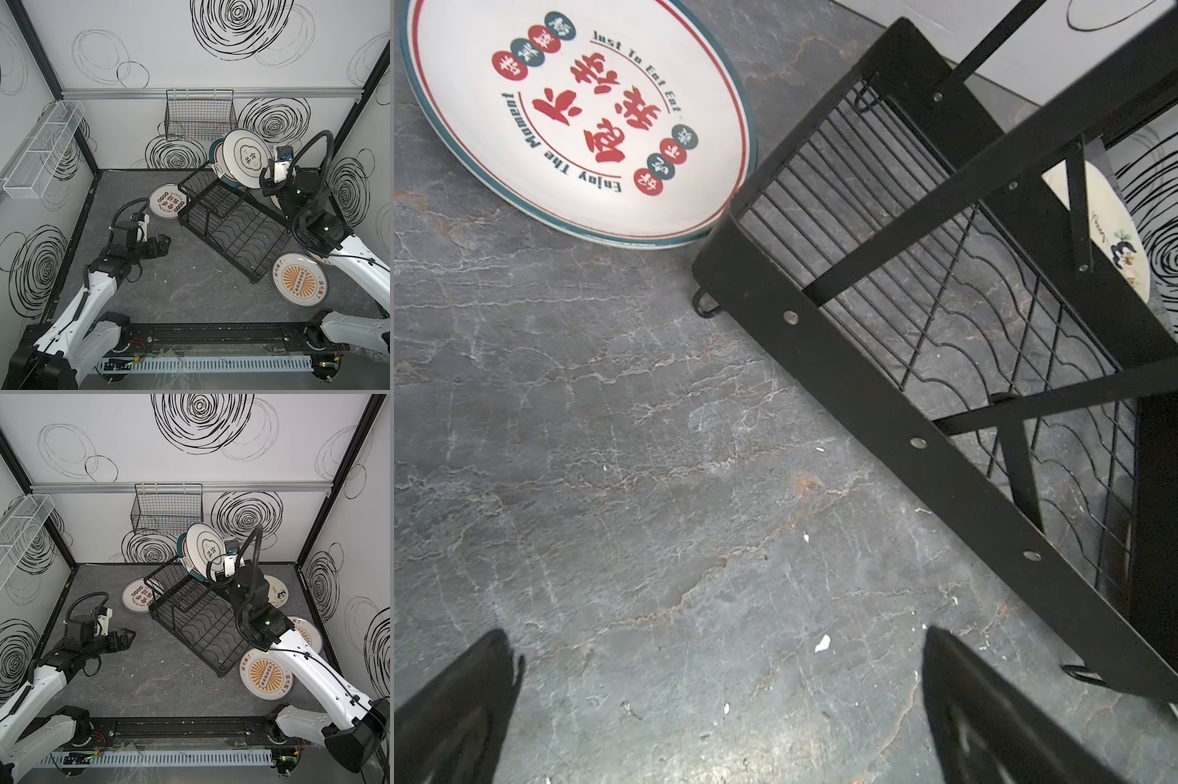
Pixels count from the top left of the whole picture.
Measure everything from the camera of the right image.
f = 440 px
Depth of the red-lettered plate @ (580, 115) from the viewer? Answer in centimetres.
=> 25.0 centimetres
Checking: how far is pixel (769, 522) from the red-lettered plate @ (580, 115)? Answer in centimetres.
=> 25.2 centimetres
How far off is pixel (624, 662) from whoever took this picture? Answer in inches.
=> 7.6 inches
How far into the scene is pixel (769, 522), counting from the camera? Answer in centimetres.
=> 25.4 centimetres
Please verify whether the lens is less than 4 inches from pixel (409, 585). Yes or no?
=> no
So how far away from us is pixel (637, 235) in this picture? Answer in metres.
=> 0.231 metres
